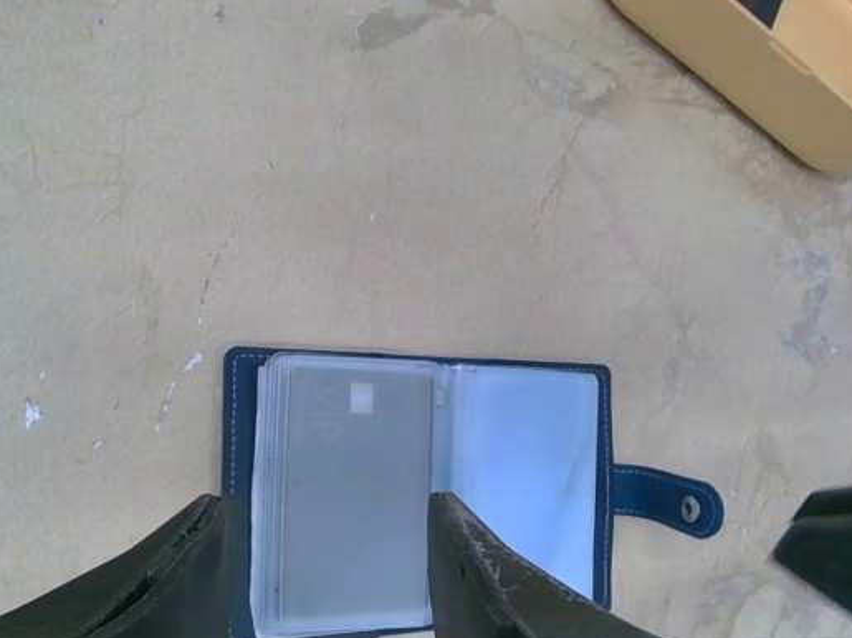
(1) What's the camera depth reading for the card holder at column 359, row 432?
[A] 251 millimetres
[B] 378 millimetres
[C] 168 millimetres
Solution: A
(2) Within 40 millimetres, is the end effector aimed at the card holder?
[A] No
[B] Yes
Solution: A
